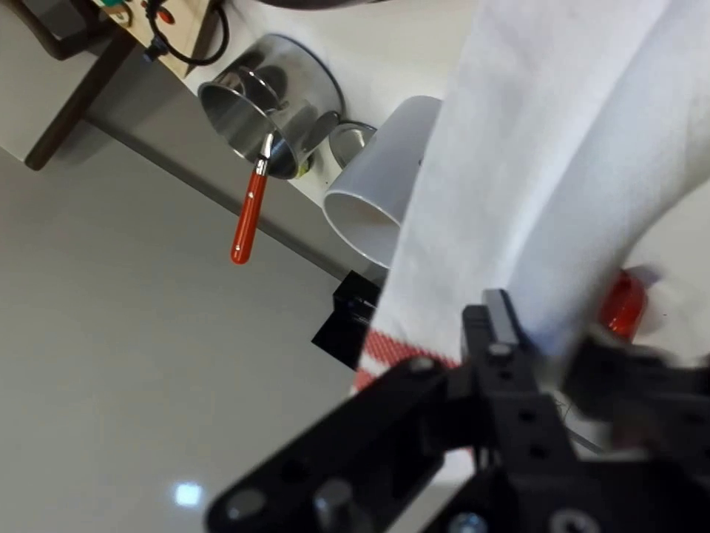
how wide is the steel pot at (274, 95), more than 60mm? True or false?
true
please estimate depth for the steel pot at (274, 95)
15.9in
